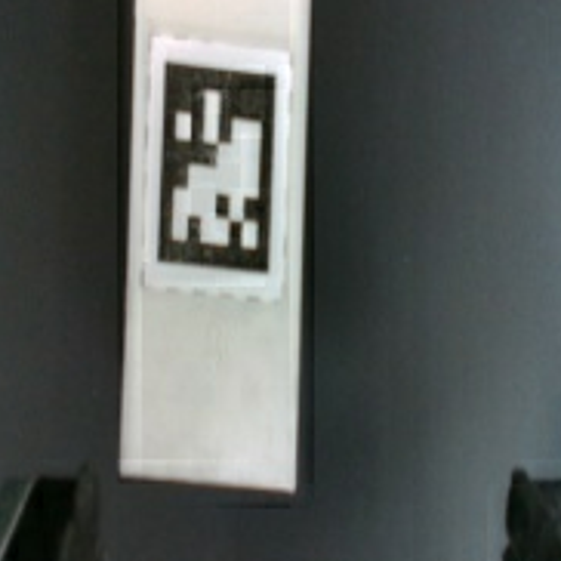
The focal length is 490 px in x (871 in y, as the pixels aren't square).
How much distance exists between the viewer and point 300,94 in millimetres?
86

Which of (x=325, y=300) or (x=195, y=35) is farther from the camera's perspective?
(x=325, y=300)

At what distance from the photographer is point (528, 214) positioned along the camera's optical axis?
118mm

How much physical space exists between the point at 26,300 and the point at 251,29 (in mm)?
67

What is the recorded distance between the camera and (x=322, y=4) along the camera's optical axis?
0.12m

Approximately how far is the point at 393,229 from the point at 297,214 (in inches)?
1.54

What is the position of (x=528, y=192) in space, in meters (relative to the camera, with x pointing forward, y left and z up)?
(0.118, -0.059, 0.012)

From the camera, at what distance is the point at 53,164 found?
114 mm

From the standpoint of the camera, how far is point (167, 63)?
8.5 cm

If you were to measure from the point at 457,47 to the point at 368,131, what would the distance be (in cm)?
2.4

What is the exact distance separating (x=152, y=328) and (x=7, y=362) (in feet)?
0.17

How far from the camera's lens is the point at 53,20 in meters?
0.11

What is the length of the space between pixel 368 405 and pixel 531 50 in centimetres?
6.2

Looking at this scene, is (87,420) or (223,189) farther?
(87,420)

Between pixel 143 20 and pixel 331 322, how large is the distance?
58mm

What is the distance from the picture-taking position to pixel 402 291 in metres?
0.12

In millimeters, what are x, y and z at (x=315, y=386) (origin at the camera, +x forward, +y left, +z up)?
(117, -8, -14)

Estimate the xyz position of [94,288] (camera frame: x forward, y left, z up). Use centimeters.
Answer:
(11.4, 4.4, -0.1)

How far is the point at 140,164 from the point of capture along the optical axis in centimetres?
8.5

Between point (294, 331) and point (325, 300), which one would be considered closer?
point (294, 331)

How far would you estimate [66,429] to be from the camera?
11.4 cm
